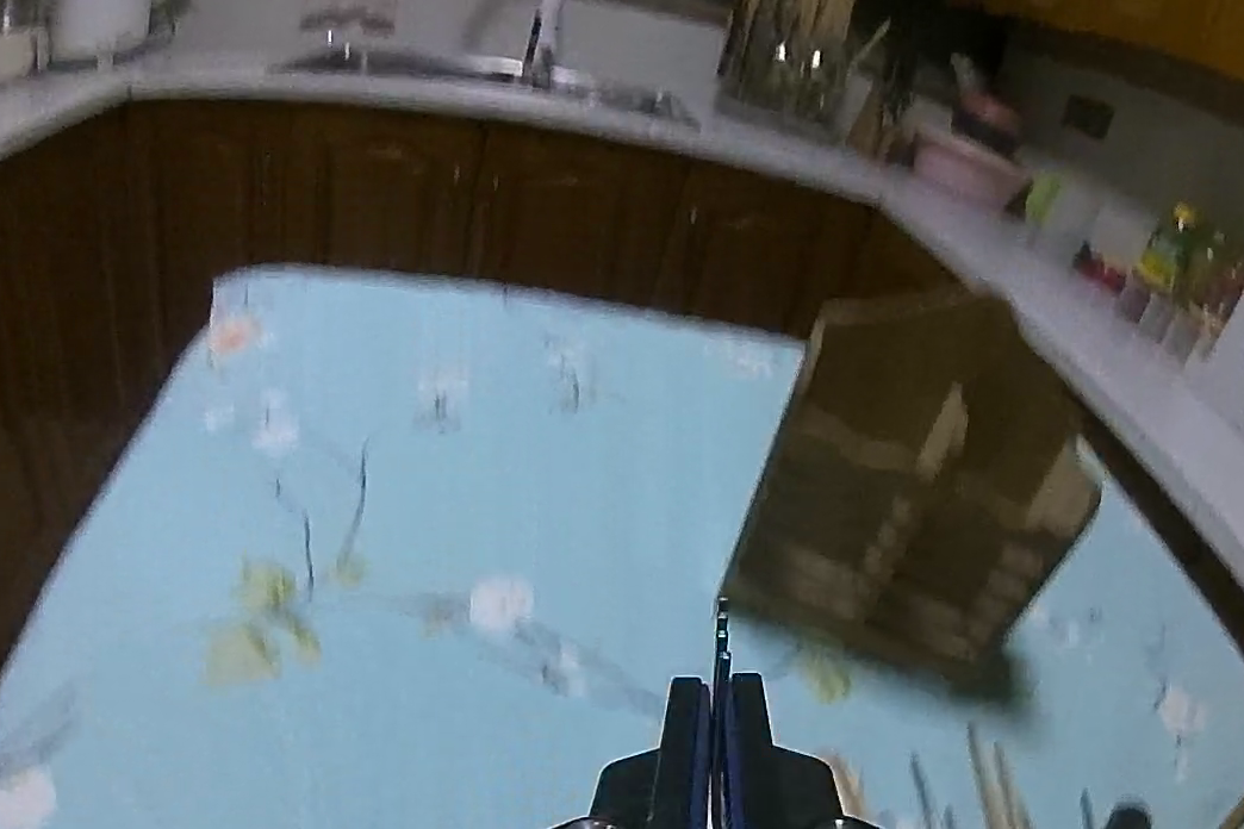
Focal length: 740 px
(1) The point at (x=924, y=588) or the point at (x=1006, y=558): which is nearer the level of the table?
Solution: the point at (x=924, y=588)
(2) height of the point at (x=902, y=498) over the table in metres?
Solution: 0.098 meters
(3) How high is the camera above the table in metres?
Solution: 0.257 meters
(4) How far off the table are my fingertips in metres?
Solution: 0.153 meters
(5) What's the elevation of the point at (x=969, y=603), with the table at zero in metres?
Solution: 0.059 meters
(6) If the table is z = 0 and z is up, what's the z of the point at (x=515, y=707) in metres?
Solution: 0.000 meters
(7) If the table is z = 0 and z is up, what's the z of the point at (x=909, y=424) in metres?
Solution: 0.104 meters
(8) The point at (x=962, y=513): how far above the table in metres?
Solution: 0.103 meters
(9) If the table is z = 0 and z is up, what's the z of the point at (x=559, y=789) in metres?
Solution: 0.000 meters
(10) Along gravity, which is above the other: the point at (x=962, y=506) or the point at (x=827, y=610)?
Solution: the point at (x=962, y=506)
